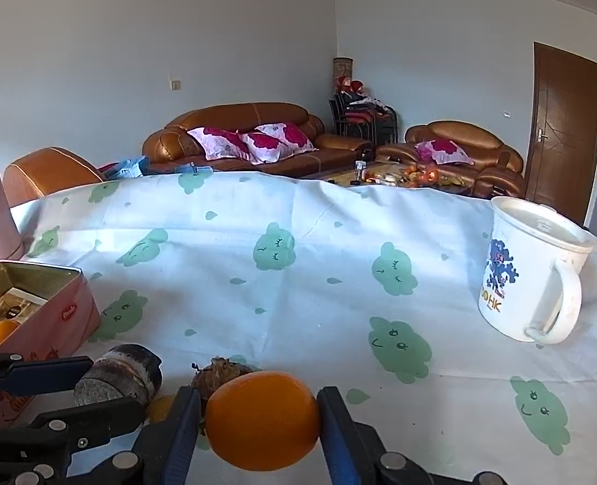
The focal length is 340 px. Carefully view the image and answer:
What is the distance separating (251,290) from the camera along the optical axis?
0.283 meters

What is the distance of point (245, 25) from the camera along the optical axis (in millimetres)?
2982

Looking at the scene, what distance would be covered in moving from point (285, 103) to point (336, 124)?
81.4 centimetres

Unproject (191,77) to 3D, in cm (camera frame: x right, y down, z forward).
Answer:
(-90.2, -154.6, 272.9)

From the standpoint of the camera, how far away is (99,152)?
225.7 centimetres

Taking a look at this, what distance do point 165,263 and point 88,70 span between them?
258.5cm

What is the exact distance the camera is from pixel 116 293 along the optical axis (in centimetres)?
27.3

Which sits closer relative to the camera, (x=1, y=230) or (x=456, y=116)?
(x=1, y=230)

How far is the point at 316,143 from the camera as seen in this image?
3434 mm

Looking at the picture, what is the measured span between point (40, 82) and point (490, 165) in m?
3.923

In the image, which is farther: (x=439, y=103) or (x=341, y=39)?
(x=341, y=39)

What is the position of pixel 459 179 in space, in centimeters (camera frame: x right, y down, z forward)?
(115.2, -48.8, 221.6)

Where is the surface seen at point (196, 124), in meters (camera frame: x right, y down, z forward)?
(-0.800, -1.005, 2.611)

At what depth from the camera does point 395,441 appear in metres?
0.152

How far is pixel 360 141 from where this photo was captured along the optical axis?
346.3 cm

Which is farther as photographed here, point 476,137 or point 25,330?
point 476,137

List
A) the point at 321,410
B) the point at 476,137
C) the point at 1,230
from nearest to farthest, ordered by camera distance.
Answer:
the point at 321,410, the point at 1,230, the point at 476,137

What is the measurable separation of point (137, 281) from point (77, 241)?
0.511ft

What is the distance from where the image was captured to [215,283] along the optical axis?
291 millimetres

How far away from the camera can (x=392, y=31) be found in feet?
11.808

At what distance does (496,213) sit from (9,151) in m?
2.660

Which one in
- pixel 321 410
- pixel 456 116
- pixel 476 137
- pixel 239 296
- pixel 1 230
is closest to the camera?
pixel 321 410

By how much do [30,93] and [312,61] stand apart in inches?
124.84
